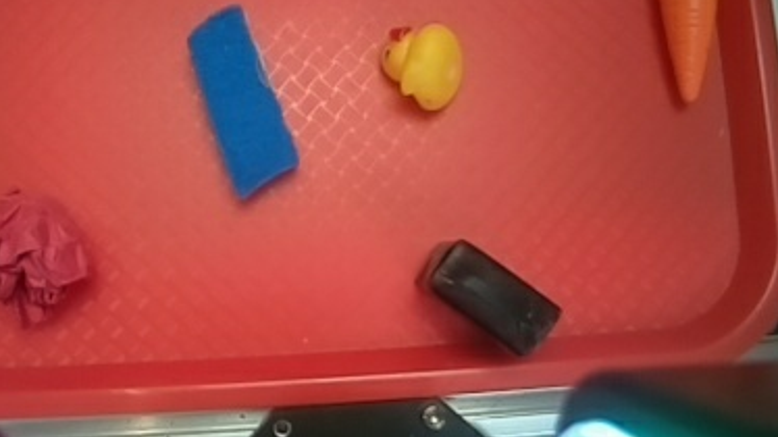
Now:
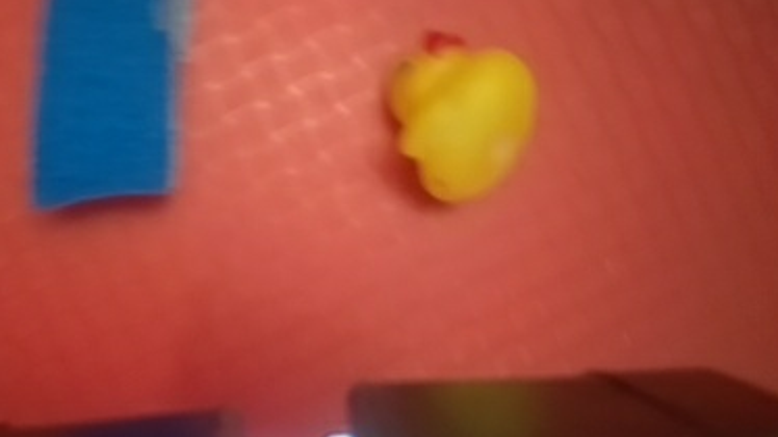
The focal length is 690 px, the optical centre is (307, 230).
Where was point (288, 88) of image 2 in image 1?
[332, 89]
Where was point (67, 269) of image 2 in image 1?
[261, 229]
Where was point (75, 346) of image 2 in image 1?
[282, 266]
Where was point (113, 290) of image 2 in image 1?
[289, 229]
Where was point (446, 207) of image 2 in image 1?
[437, 113]
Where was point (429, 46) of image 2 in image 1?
[394, 37]
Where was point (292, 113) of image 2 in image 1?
[340, 101]
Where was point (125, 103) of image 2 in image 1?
[263, 129]
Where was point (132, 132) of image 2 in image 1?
[271, 141]
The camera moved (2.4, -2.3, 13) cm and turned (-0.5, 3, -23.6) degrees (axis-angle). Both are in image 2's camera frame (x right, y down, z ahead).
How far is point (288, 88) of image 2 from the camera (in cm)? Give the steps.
Match in image 1: (332, 89)
Lens distortion: small
With the camera's turn undone = (332, 89) rotated by (0.5, -3, 23.6) degrees = (352, 98)
Disparity in x = 352 − 288 = 64 px
Pixels from centre = 352 − 307 = 45 px
Depth = (focal length × move right − pixels from centre × move ahead) ÷ disparity = (690 × 2.4 − 45 × 13) ÷ 64 = (1656 − 585) ÷ 64 = 1071 ÷ 64 = 16.7 cm
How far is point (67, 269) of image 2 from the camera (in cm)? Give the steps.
Match in image 1: (261, 229)
Lens distortion: small
With the camera's turn undone = (261, 229) rotated by (0.5, -3, 23.6) degrees = (231, 197)
Disparity in x = 231 − 67 = 164 px
Pixels from centre = 231 − 307 = -76 px
Depth = (focal length × move right − pixels from centre × move ahead) ÷ disparity = (690 × 2.4 − (-76) × 13) ÷ 164 = (1656 − (-988)) ÷ 164 = 2644 ÷ 164 = 16.1 cm
